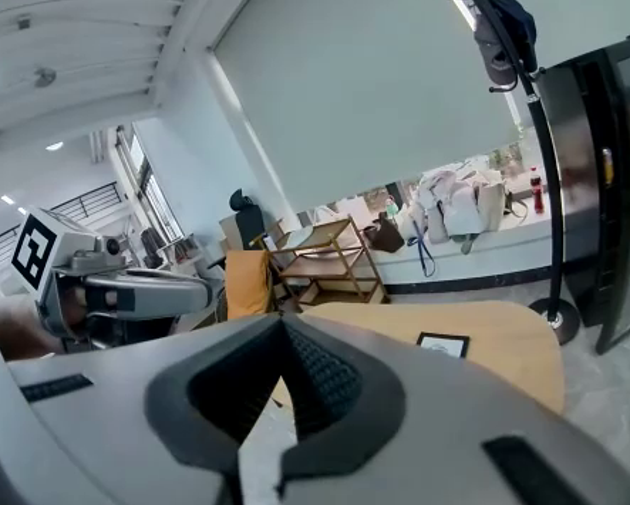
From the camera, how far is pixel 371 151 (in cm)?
128.1

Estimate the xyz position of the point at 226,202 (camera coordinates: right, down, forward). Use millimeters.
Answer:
(-927, -510, 2094)

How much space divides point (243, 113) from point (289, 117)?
0.533 m

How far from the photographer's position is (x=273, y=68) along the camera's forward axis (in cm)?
123.2

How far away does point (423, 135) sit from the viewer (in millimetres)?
1070

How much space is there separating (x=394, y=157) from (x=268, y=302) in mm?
1119

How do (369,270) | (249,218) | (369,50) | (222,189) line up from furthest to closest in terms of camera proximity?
(222,189) > (249,218) > (369,270) > (369,50)

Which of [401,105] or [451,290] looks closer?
[401,105]

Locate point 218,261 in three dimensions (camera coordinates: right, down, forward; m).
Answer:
(-0.981, 0.109, 2.076)

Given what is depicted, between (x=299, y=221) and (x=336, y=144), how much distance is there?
0.828 meters

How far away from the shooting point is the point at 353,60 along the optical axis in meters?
0.980

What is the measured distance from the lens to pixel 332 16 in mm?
843

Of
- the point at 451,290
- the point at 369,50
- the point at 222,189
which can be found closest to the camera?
the point at 369,50

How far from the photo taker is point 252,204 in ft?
5.629

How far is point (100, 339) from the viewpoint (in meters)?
0.137

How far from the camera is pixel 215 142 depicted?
5.603 feet

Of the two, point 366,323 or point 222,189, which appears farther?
point 222,189

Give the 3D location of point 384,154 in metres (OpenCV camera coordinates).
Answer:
(0.454, -0.602, 1.249)

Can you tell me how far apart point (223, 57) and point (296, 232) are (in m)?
1.746

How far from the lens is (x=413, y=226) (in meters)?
1.278

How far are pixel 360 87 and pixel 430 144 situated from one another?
21.21 inches

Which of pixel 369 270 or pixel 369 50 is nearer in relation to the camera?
pixel 369 50

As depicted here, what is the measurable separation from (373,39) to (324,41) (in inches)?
12.73
